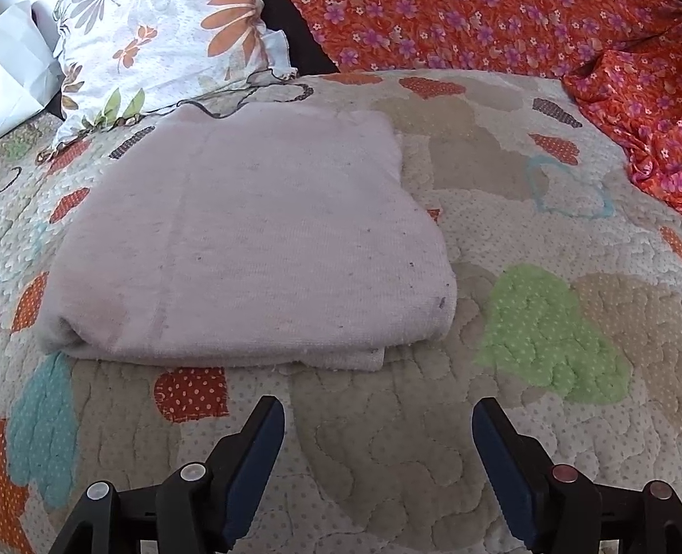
Does the surface at (246, 246) lie farther from the camera than the bed quilt @ (556, 431)? Format: JSON Answer: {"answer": true}
What's the straight distance from the surface at (244, 129) over to the pink cloth @ (247, 236) (cm)? Format: JSON Answer: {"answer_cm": 13.1}
At which pixel can you see a quilted heart-patterned bedspread, and how far away, in cm? Format: JSON Answer: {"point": [441, 490], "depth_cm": 11.0}
